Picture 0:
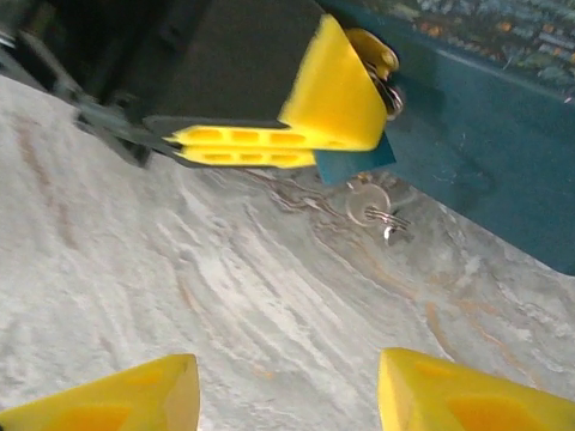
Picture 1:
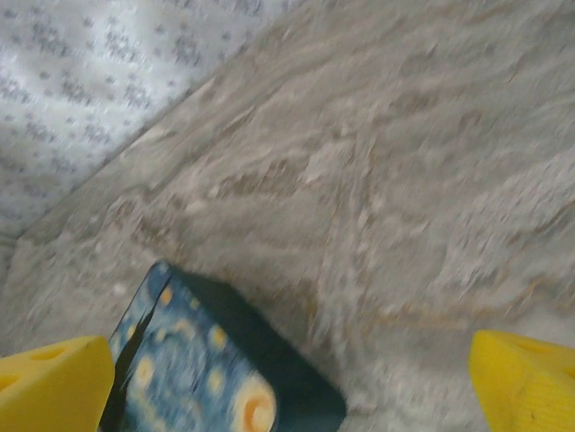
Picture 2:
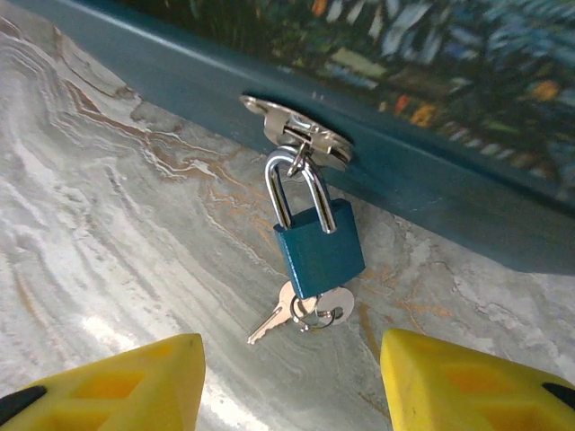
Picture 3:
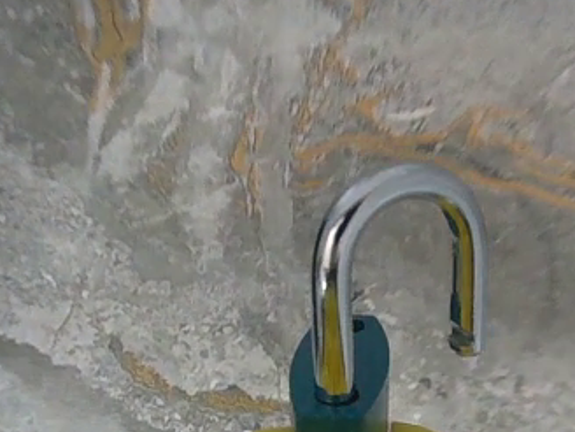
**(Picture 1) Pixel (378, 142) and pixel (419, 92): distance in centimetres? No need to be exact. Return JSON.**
{"answer_cm": 5}

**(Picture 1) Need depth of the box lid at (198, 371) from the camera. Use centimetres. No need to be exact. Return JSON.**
{"answer_cm": 23}

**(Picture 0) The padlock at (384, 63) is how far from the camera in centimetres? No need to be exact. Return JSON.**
{"answer_cm": 15}

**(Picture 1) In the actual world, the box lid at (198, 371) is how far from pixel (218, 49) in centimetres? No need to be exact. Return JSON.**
{"answer_cm": 44}

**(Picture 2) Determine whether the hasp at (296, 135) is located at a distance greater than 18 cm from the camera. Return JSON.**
{"answer": false}

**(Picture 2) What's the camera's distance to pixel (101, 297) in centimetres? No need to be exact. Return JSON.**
{"answer_cm": 13}

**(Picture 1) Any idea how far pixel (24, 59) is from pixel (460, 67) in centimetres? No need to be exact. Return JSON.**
{"answer_cm": 54}

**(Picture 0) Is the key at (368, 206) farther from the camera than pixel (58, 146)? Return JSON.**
{"answer": false}

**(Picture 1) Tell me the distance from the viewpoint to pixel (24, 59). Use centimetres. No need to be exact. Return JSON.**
{"answer_cm": 49}

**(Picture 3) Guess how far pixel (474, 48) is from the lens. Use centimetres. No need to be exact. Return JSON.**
{"answer_cm": 14}

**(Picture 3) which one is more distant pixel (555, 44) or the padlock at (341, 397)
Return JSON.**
{"answer": "pixel (555, 44)"}

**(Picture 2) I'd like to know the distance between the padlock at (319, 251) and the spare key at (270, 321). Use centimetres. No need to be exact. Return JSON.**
{"answer_cm": 4}

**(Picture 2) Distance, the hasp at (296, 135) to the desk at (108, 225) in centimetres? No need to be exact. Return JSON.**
{"answer_cm": 10}

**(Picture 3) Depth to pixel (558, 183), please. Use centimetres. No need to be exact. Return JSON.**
{"answer_cm": 13}

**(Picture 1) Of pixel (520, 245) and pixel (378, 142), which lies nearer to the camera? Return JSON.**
{"answer": "pixel (520, 245)"}

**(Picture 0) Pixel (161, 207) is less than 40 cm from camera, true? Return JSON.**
{"answer": true}

